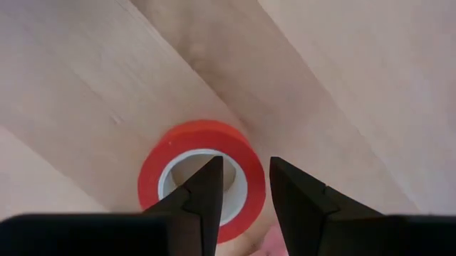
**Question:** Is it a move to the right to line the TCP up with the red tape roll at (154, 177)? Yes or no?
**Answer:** No

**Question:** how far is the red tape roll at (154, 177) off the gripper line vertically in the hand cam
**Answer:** 5mm down

